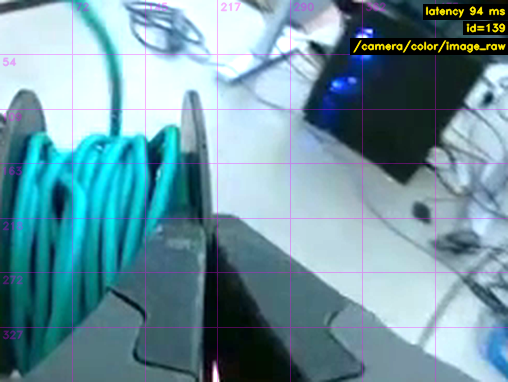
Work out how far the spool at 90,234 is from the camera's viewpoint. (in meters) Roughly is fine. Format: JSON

{"value_m": 0.1}

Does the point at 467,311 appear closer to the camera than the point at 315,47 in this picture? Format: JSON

{"value": true}

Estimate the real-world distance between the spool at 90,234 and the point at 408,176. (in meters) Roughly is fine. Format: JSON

{"value_m": 2.5}

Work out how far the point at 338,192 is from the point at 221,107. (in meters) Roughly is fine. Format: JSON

{"value_m": 0.5}

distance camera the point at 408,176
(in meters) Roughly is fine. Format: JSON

{"value_m": 2.5}

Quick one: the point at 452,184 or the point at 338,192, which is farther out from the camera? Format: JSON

{"value": "point at 452,184"}

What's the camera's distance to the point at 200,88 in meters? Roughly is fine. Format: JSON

{"value_m": 2.4}

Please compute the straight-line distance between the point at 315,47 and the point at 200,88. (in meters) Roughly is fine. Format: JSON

{"value_m": 0.9}

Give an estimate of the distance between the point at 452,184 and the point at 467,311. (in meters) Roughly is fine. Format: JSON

{"value_m": 0.7}

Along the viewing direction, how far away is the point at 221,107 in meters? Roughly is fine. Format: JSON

{"value_m": 2.4}

